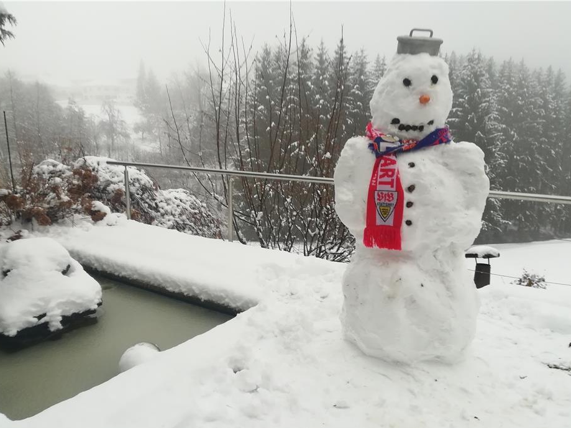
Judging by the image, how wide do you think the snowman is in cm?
Approximately 72 cm.
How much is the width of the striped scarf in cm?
Approximately 17 cm.
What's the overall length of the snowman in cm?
Approximately 166 cm.
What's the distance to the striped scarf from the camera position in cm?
Approximately 224 cm.
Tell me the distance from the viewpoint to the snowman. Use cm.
Approximately 225 cm.
